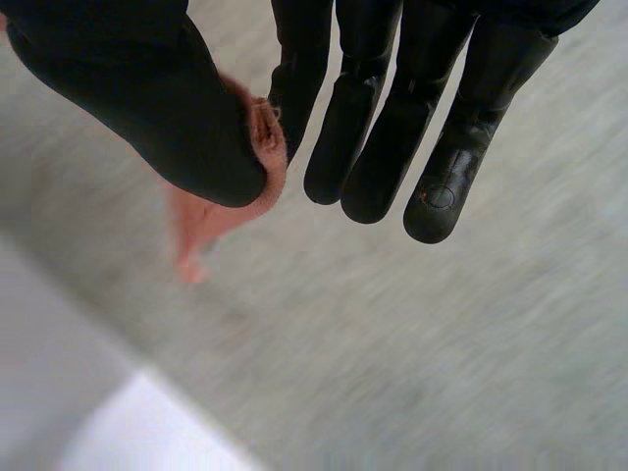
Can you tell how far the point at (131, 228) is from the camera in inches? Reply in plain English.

About 23.9 inches.

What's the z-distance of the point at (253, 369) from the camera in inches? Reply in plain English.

24.8 inches or so.

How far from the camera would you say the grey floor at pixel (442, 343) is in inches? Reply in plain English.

About 24.9 inches from the camera.

